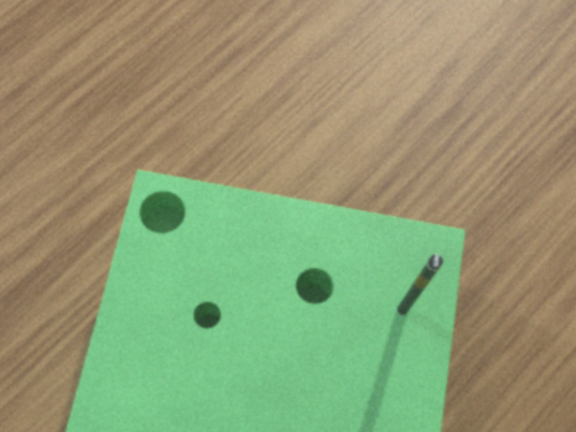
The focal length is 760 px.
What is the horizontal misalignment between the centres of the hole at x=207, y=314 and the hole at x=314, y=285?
43mm
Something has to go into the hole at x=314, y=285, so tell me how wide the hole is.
15mm
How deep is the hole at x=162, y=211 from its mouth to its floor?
15mm
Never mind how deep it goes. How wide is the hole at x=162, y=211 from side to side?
19mm
